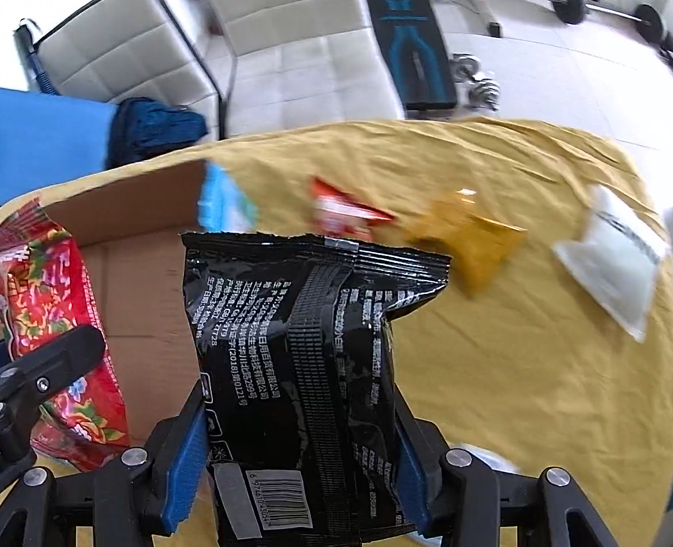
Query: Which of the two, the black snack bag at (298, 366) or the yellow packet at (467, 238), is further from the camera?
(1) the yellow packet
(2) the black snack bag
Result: (1) the yellow packet
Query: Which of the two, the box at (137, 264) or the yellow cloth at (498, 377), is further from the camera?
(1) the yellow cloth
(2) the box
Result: (2) the box
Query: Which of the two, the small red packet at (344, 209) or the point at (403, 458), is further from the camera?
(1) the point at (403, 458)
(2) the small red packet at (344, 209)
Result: (2) the small red packet at (344, 209)
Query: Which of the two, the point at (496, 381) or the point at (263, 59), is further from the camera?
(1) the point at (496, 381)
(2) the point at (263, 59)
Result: (2) the point at (263, 59)
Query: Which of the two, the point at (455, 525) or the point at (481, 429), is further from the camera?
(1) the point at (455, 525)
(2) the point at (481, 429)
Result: (2) the point at (481, 429)
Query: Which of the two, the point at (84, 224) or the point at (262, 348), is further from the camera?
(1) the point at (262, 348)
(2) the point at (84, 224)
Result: (2) the point at (84, 224)
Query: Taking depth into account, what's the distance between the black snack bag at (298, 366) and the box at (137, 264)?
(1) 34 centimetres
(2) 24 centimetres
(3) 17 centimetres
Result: (1) 34 centimetres
